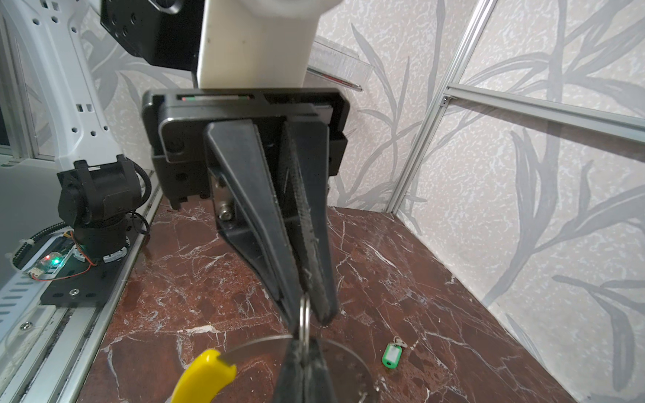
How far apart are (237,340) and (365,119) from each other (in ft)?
2.121

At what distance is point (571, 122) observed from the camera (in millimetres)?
507

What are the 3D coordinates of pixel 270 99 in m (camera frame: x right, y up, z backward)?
(-0.027, 0.049, -0.129)

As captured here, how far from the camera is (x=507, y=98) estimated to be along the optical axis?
0.615 m

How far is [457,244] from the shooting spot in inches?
28.27

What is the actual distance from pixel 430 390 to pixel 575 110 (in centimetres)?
52.7

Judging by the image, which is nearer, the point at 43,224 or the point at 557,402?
the point at 43,224

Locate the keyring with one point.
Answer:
[200,387]

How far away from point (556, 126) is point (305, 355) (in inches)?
27.64

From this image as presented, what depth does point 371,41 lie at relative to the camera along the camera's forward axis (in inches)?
26.76

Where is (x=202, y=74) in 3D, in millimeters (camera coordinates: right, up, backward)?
(-56, 55, -113)

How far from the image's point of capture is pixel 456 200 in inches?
29.02

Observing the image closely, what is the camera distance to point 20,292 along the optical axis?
28.7 centimetres

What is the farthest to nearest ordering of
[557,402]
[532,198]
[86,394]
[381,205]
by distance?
[381,205], [532,198], [557,402], [86,394]

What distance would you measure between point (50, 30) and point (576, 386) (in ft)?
3.046

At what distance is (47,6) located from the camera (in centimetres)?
26.1

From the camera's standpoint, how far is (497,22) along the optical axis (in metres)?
0.690

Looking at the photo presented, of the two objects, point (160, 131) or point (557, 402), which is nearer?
point (160, 131)
